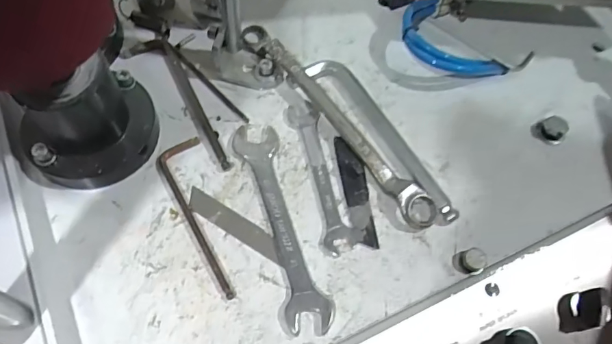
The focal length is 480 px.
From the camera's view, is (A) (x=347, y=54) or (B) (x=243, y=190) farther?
(A) (x=347, y=54)

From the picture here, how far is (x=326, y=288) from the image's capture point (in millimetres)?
366

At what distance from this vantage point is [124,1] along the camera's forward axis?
1.527 ft

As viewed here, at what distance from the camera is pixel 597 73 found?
0.470 meters

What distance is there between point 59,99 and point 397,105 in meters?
0.277

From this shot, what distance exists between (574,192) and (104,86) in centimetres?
39.7

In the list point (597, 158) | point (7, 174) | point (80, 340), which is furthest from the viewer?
point (597, 158)

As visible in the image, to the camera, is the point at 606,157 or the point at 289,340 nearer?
the point at 289,340

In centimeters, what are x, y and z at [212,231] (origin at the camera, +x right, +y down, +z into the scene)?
(-7.4, 4.7, 38.2)

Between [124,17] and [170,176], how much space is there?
0.179 metres

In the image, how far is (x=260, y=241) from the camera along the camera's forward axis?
381mm

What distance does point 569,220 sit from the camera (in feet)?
1.306

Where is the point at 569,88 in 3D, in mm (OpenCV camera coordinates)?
(251, -79, 461)

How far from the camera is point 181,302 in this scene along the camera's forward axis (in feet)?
1.168

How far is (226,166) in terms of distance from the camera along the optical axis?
16.04 inches

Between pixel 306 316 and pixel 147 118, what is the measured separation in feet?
0.680

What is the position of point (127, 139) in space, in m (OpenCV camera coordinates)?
(-0.147, -0.027, 0.398)

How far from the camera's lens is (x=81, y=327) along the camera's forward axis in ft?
1.126

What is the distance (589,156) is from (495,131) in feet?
0.270

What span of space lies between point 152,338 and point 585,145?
1.292 ft

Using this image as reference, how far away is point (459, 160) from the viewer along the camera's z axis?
0.423 meters

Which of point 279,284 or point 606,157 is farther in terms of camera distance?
point 606,157

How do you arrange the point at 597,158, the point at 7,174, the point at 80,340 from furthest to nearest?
the point at 597,158
the point at 7,174
the point at 80,340
